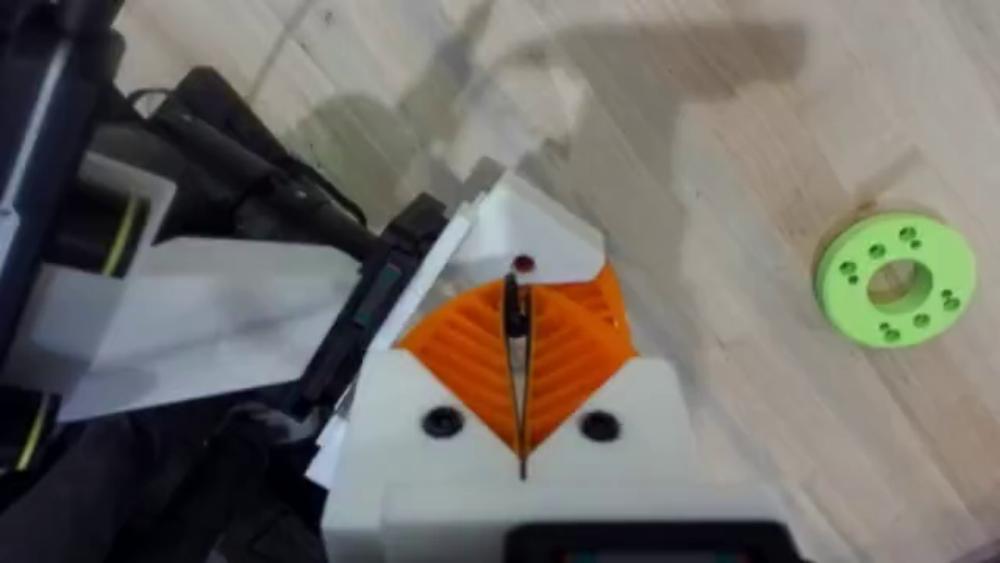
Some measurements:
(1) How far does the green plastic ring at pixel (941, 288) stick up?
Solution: Approx. 2.2 centimetres
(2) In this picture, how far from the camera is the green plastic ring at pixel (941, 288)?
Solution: Approx. 35.9 centimetres
